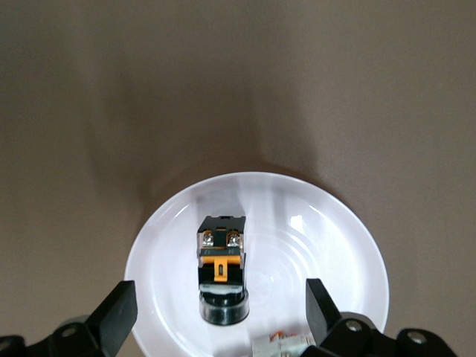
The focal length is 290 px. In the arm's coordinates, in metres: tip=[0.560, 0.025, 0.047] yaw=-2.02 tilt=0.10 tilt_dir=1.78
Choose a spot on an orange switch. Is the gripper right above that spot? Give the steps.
Orange switch: at (222, 270)
Spot straight below the gripper: (224, 271)
Offset right in the image: about -0.001 m
Offset up in the image: about 0.000 m
Image right, in the arm's axes = (cos(yaw), sin(yaw)) = (cos(-2.02), sin(-2.02)) = (-0.434, -0.901)
Image up, in the arm's axes = (-sin(yaw), cos(yaw)) = (0.901, -0.434)
Move = offset right * image right + offset up * image up = -0.001 * (-0.434, -0.901) + 0.000 * (0.901, -0.434) = (0.000, 0.001) m
Target = tip + move = (0.560, 0.025) + (0.000, 0.001) = (0.560, 0.026) m
Length of the move = sqrt(0.000^2 + 0.001^2) = 0.001 m
Lined up (within 0.02 m)? 0.001 < 0.02, so yes
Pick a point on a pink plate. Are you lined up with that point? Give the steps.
Pink plate: at (319, 231)
Spot straight below the gripper: (224, 271)
Offset right in the image: about 0.063 m
Offset up in the image: about 0.016 m
Image right, in the arm's axes = (cos(yaw), sin(yaw)) = (cos(-2.02), sin(-2.02)) = (-0.434, -0.901)
Image up, in the arm's axes = (-sin(yaw), cos(yaw)) = (0.901, -0.434)
Move = offset right * image right + offset up * image up = 0.063 * (-0.434, -0.901) + 0.016 * (0.901, -0.434) = (-0.013, -0.064) m
Target = tip + move = (0.560, 0.025) + (-0.013, -0.064) = (0.547, -0.039) m
Length of the move = sqrt((-0.013)^2 + (-0.064)^2) = 0.065 m
Lined up (within 0.02 m)? 0.065 >= 0.02, so no
